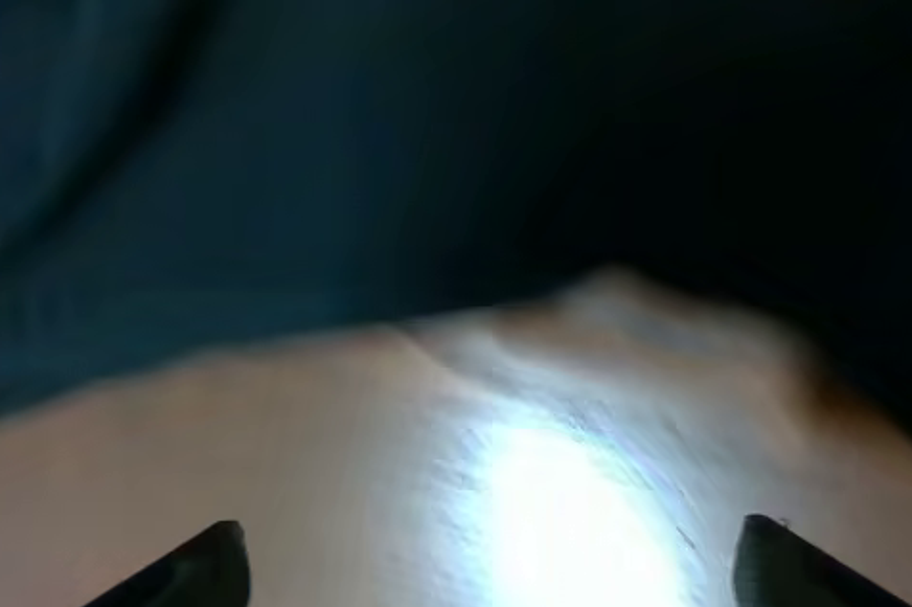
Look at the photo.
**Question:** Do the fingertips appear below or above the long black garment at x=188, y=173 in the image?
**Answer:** below

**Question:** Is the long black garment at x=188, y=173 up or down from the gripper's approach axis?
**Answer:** up

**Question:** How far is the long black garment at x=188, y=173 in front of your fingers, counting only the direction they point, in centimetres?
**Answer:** 9 centimetres

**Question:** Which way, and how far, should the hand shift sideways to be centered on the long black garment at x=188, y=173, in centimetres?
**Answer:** 8 centimetres to the left

